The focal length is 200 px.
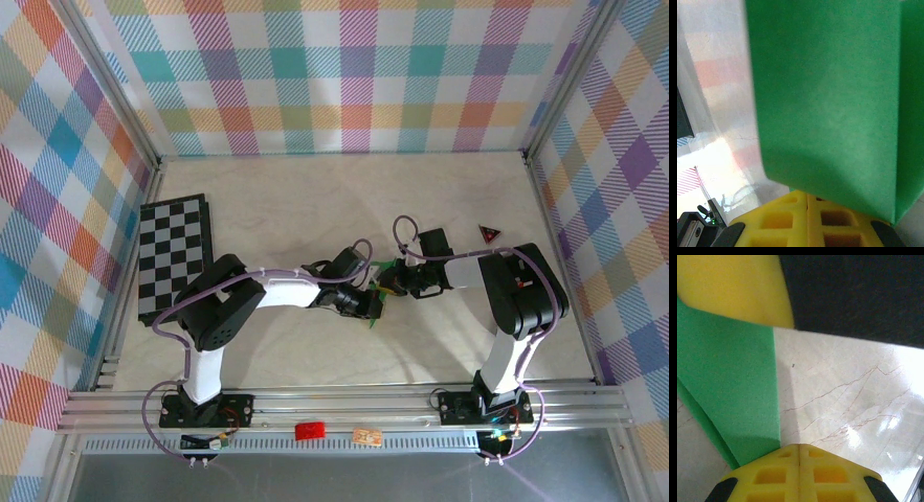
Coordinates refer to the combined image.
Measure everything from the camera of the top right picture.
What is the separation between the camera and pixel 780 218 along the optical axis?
72mm

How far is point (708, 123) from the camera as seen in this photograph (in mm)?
259

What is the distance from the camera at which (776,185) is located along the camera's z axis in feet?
0.433

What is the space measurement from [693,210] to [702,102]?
0.671 metres

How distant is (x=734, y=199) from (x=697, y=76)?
0.522 feet

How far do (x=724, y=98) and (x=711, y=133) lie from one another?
10.9 centimetres

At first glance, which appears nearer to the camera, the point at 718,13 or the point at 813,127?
the point at 813,127

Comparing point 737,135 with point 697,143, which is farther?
point 697,143

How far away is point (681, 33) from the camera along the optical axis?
0.233 m

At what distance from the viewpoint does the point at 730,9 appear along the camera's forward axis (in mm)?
111

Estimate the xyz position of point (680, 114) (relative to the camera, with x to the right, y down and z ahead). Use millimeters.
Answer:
(-244, -19, 412)

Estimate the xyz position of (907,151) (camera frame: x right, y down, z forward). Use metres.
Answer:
(0.025, 0.007, 0.047)

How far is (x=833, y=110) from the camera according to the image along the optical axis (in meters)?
0.057

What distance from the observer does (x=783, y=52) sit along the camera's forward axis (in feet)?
0.212

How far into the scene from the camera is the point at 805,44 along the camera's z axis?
0.188 feet
